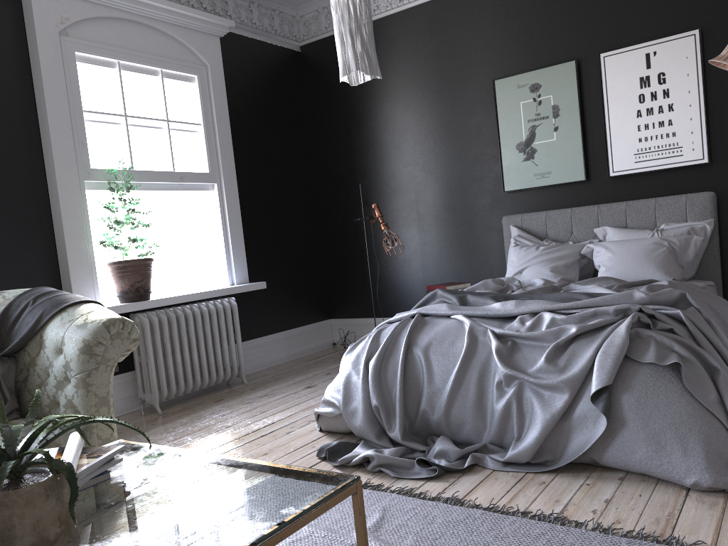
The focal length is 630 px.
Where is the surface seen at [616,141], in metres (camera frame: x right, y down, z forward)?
(2.17, -1.24, 5.43)

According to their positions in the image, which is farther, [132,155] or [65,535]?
[132,155]

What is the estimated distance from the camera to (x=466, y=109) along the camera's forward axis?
20.4 ft

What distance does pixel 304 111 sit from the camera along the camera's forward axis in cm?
732

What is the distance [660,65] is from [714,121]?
640 mm

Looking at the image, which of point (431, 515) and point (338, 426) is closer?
point (431, 515)

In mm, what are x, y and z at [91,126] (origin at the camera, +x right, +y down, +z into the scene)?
(-2168, -1267, 5011)

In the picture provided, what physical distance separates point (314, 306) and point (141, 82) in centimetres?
305

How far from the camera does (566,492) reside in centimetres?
278

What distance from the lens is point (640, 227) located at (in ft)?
17.3

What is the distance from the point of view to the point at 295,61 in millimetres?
7228

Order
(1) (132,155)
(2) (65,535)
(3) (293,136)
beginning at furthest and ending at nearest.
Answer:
(3) (293,136), (1) (132,155), (2) (65,535)

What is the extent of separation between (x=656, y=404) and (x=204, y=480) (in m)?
2.05

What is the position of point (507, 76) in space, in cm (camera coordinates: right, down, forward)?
(134, -196, 590)

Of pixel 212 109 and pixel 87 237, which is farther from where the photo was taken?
pixel 212 109

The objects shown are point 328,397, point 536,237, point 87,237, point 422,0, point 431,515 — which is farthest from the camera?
point 422,0

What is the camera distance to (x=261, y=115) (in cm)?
673

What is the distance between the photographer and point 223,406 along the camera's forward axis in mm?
5086

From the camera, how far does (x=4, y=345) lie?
351cm

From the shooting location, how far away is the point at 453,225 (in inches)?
254

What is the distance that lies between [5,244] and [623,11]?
5.23 m

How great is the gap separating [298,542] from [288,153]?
5.18 m

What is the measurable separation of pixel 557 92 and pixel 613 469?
3782 mm
